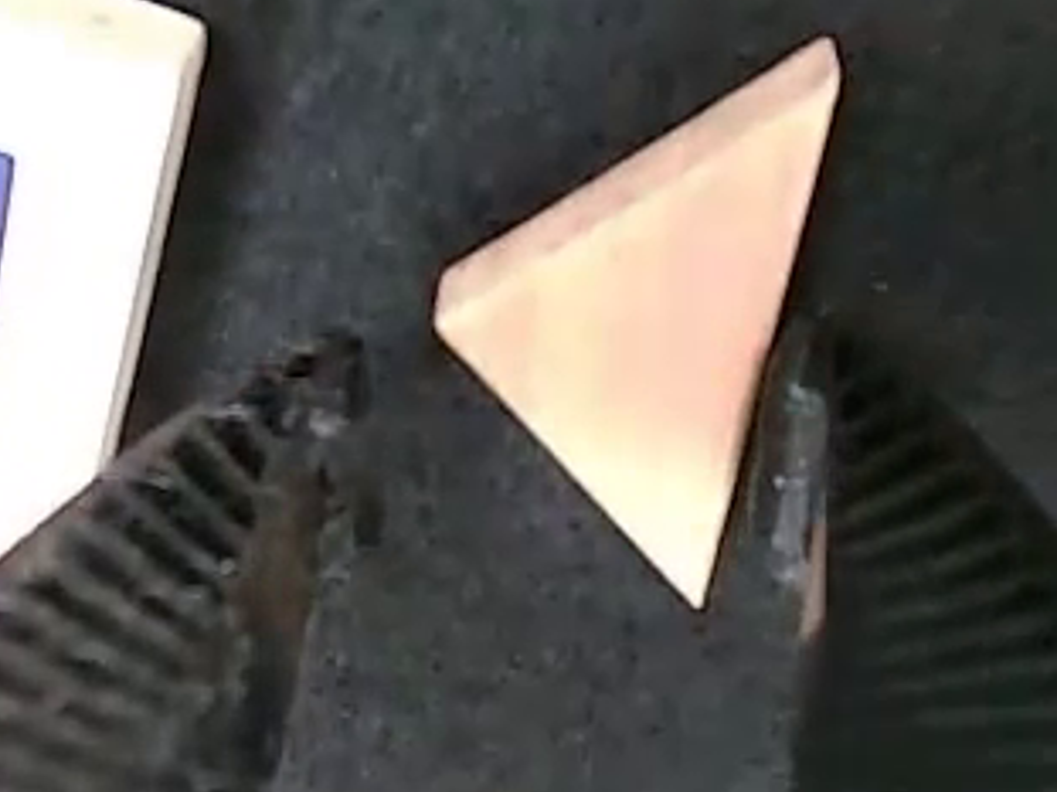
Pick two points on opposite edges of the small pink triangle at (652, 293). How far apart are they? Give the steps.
Real size ≈ 2.3 cm
Edge pixels: (483, 248), (772, 325)
Apparent size = √((772 - 483)² + (325 - 248)²) = 299 px
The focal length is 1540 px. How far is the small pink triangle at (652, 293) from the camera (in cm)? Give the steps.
Depth = focal length × real size / apparent size = 1540 × 2.3 / 299 = 11.8 cm
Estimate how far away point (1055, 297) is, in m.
0.12
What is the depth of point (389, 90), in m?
0.12
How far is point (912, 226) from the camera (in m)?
0.12
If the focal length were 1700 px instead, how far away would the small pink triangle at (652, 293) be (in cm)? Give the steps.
Depth = focal length × real size / apparent size = 1700 × 2.3 / 299 = 13.1 cm
